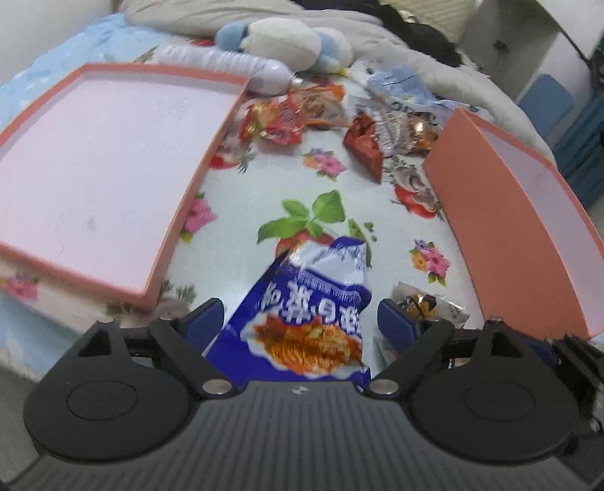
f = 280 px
<question>camera to the spot at pixel [243, 296] distance pls</question>
<answer>20.9 centimetres or so.</answer>
<question>Please determine whether the spot at pixel [476, 357] is closer to the camera than the spot at pixel [329, 157].</question>
<answer>yes</answer>
<question>closer one? the spot at pixel [303, 20] / the spot at pixel [387, 225]</question>
<answer>The spot at pixel [387, 225] is closer to the camera.</answer>
